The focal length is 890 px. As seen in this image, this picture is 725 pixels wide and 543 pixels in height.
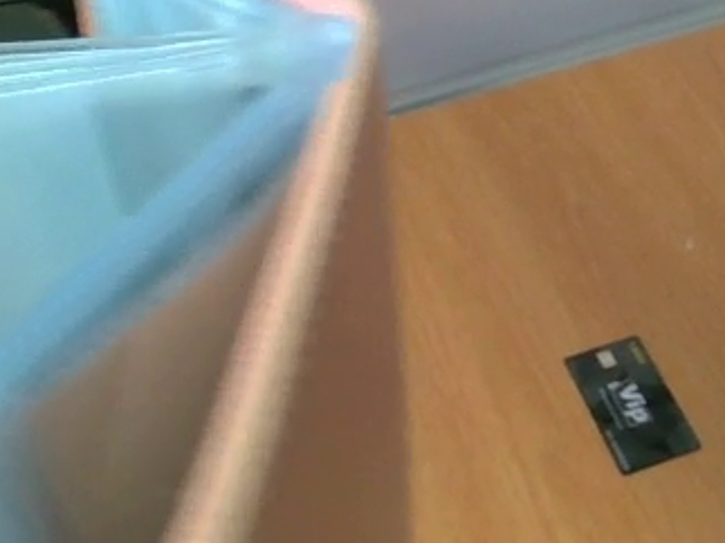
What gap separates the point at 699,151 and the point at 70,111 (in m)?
0.633

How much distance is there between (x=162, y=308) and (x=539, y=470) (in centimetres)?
48.5

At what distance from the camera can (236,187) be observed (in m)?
0.087

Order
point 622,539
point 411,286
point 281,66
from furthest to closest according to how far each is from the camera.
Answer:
point 411,286, point 622,539, point 281,66

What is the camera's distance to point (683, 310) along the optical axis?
583 millimetres

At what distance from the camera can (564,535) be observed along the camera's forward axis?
508 millimetres

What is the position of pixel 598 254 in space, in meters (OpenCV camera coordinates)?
(0.165, -0.012, 0.617)

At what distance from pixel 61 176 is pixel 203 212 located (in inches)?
1.25

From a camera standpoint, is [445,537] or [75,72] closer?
[75,72]

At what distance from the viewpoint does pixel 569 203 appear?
0.646 m

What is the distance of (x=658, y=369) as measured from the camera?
561 millimetres

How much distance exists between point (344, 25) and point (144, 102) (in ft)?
0.086

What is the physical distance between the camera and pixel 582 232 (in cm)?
63.0

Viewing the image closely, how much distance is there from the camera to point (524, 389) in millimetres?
563

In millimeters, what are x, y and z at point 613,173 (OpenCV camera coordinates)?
(189, -74, 657)

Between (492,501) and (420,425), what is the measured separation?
0.065 m

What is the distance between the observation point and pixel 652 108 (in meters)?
0.692

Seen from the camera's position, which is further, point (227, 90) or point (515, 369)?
point (515, 369)

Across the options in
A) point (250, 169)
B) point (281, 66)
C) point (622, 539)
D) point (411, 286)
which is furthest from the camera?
point (411, 286)

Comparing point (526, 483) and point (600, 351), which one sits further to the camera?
point (600, 351)

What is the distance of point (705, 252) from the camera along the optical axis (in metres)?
0.609

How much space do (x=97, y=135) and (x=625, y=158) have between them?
609mm

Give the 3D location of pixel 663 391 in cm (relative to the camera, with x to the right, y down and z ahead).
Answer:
(18.8, 7.5, 55.2)
